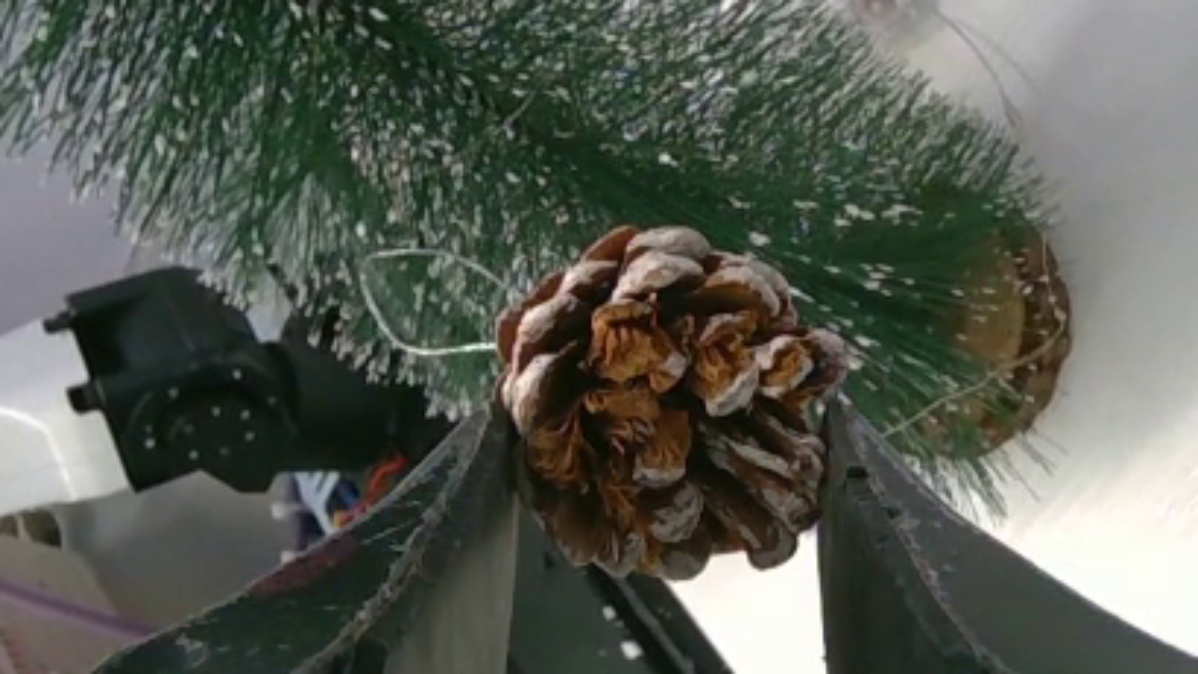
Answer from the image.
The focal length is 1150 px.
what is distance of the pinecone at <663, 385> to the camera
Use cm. 13.3 cm from the camera.
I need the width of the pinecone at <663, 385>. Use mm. Just about 37 mm.
